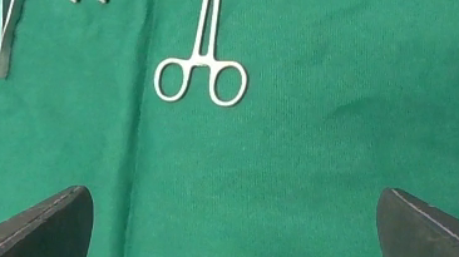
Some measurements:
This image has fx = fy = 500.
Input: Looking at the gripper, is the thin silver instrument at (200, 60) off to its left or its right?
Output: left
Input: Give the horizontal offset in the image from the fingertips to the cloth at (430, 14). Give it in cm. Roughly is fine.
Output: 10 to the right
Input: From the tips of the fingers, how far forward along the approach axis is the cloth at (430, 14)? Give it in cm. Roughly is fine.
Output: 12
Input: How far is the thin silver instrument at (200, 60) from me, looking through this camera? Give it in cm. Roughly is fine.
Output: 29
